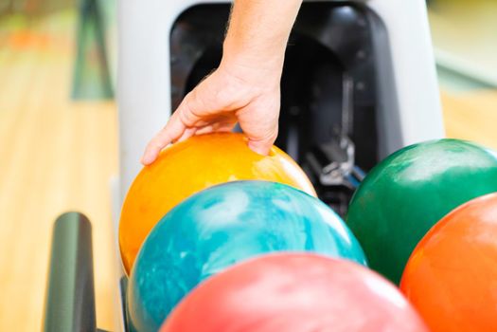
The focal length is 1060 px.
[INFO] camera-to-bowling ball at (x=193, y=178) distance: 1109 millimeters
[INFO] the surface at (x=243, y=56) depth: 1176 millimeters
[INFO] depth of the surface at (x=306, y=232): 936 millimeters
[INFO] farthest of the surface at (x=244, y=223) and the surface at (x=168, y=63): The surface at (x=168, y=63)
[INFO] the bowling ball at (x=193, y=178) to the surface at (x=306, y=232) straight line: 210 millimeters
